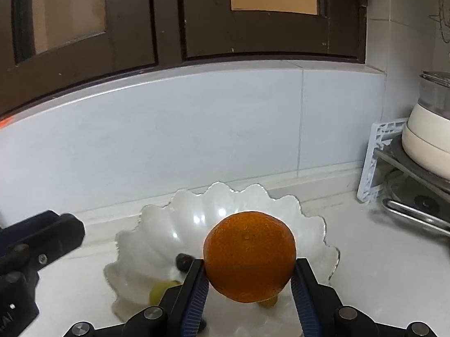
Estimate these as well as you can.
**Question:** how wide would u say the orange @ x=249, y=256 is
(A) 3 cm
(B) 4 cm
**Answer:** (B)

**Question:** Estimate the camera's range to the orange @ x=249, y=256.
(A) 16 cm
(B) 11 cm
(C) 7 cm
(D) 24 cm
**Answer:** (B)

